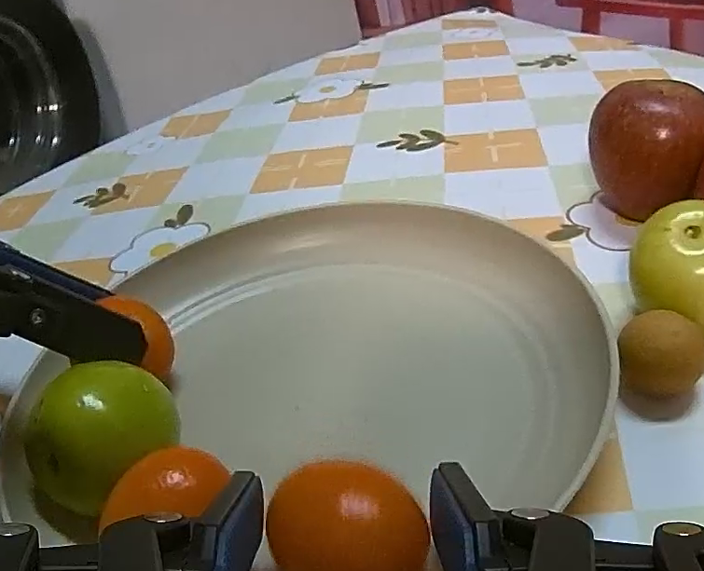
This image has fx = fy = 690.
<question>Depth reading at the point at (x=612, y=195)?</question>
<answer>around 0.279 m</answer>
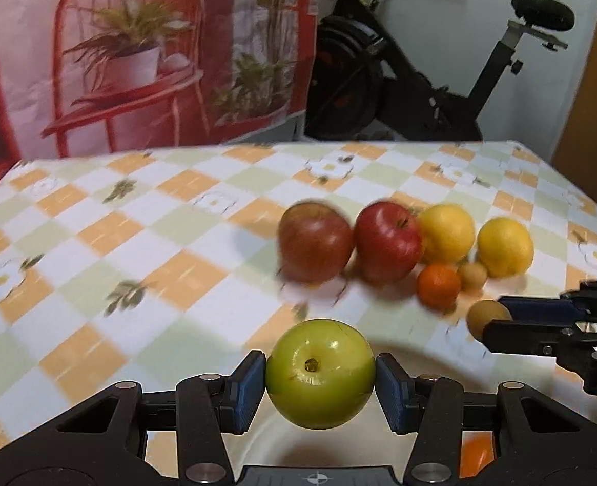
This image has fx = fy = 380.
<question>Depth reading at the point at (x=217, y=211)?</question>
<answer>around 0.379 m</answer>
